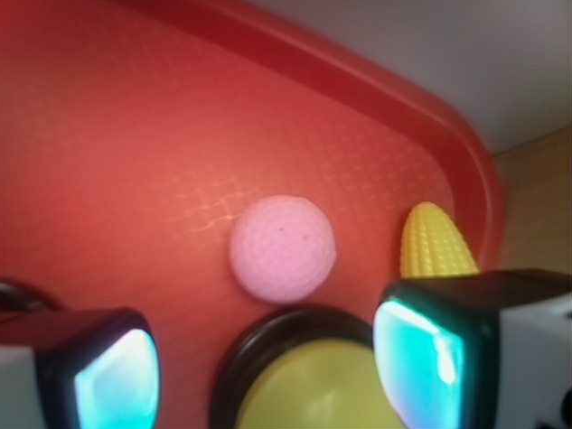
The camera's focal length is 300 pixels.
At which pixel can you see the red tray, and how far away, in cm?
column 131, row 134, 13 centimeters
From this vantage point, how far off is point column 379, row 141? Report lengths in cm. Round it.
16
How far away from the viewer does the corn toy sit? Report lengths in cm. Round it.
13
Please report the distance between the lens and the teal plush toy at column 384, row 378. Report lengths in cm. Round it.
Can't see any teal plush toy
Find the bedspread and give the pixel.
Not visible
